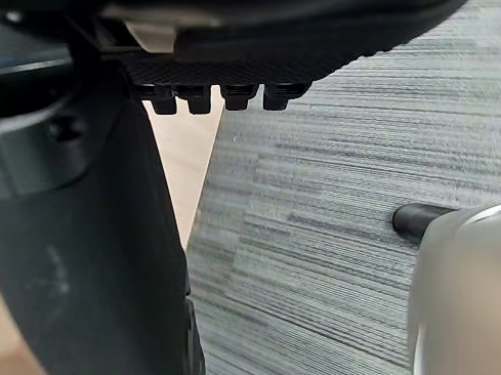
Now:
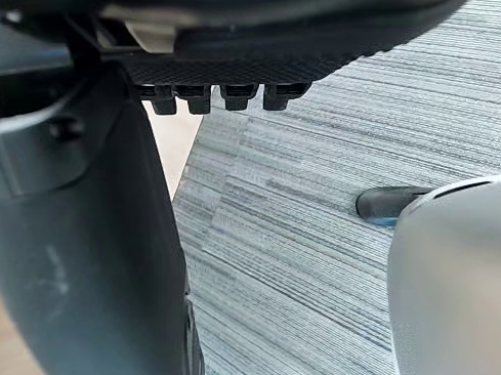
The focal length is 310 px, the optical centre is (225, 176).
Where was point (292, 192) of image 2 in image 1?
[316, 224]
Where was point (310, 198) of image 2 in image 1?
[337, 228]
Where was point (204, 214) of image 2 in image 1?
[223, 257]
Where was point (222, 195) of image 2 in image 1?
[241, 235]
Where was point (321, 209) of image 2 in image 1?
[350, 239]
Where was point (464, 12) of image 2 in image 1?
[453, 38]
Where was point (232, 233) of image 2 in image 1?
[257, 275]
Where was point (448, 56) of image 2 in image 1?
[447, 79]
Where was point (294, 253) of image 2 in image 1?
[329, 290]
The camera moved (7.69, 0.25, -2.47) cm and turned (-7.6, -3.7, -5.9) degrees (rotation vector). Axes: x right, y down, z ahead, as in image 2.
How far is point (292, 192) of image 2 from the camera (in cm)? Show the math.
In image 1: (316, 224)
Lens distortion: small
Without the rotation = (316, 224) rotated by (7.6, 3.7, 5.9) degrees = (333, 193)
Parallax in x = 333 − 292 = 41 px
Pixels from centre = 333 − 225 = 108 px
Depth = (focal length × move right − pixels from centre × move ahead) / parallax = (310 × 7.69 − 108 × (-2.47)) / 41 = (2383.9 − (-266.76)) / 41 = 2650.66 / 41 = 64.7 cm
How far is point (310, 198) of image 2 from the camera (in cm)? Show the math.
In image 1: (337, 228)
Lens distortion: small
Without the rotation = (337, 228) rotated by (7.6, 3.7, 5.9) degrees = (354, 200)
Parallax in x = 354 − 310 = 44 px
Pixels from centre = 354 − 225 = 129 px
Depth = (focal length × move right − pixels from centre × move ahead) / parallax = (310 × 7.69 − 129 × (-2.47)) / 44 = (2383.9 − (-318.63)) / 44 = 2702.53 / 44 = 61.4 cm
